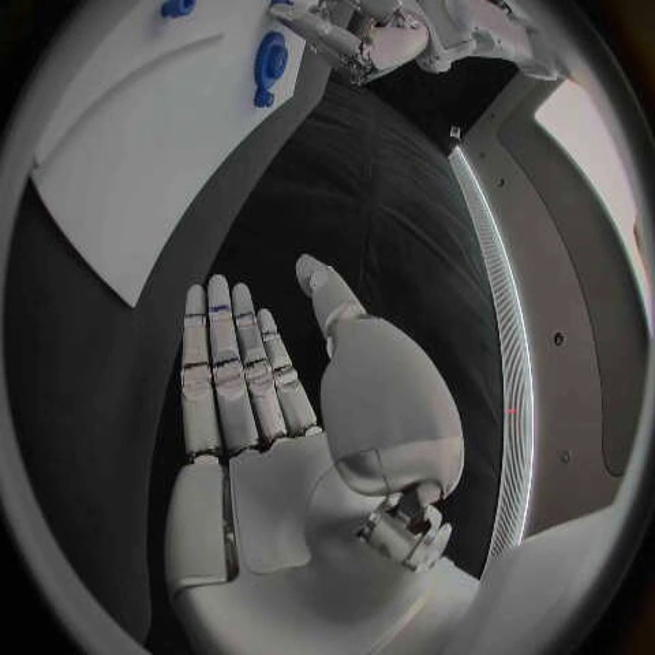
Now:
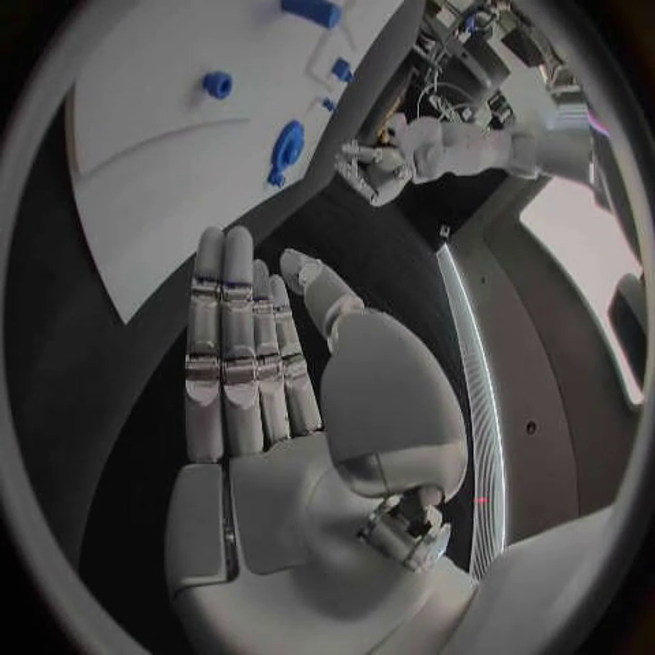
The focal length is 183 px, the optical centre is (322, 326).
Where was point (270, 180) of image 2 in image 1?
[258, 102]
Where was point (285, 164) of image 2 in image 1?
[271, 79]
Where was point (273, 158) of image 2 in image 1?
[256, 75]
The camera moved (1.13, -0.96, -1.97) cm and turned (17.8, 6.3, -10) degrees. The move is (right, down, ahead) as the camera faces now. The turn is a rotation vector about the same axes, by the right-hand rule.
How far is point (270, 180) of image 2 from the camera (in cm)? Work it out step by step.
In image 1: (258, 102)
Lens distortion: too large to triangulate
Depth by eye ≈ 22.8 cm
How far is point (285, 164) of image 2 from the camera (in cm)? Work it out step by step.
In image 1: (271, 79)
Lens distortion: too large to triangulate
Depth by eye ≈ 21.4 cm
